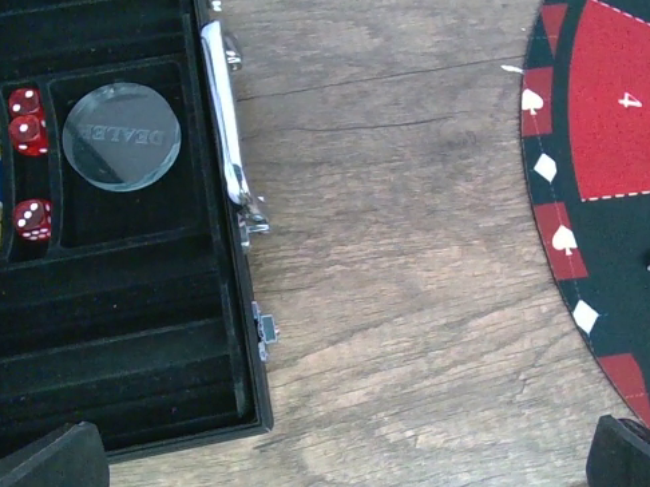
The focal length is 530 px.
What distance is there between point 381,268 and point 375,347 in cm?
4.1

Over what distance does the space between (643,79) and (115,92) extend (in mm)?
302

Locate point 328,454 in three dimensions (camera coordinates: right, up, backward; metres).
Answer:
(0.002, -0.102, -0.250)

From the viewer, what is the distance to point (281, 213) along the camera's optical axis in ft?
0.936

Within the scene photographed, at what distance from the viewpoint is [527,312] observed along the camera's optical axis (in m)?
0.267

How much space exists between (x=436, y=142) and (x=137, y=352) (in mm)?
192

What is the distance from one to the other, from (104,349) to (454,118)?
22.1cm

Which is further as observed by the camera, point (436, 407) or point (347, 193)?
point (347, 193)

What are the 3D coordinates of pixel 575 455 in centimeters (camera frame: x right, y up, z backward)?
(12.3, -10.4, -24.7)

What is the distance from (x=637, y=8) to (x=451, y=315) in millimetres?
227

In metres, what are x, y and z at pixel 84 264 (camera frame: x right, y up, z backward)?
(-0.117, -0.010, -0.259)

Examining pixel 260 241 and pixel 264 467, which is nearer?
pixel 264 467

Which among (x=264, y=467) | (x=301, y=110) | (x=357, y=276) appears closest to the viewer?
(x=264, y=467)

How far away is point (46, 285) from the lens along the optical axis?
0.849 feet

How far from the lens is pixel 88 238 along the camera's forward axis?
27.3cm

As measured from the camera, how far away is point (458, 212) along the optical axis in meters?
0.283

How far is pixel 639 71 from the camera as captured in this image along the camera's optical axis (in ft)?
0.999

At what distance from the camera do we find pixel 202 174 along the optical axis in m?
0.250

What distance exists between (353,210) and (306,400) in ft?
0.336

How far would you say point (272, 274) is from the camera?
27.6 centimetres

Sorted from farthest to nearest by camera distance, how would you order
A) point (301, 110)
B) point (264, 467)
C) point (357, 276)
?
point (301, 110) > point (357, 276) > point (264, 467)

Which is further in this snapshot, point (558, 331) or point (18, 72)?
point (18, 72)

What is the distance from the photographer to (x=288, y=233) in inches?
11.10
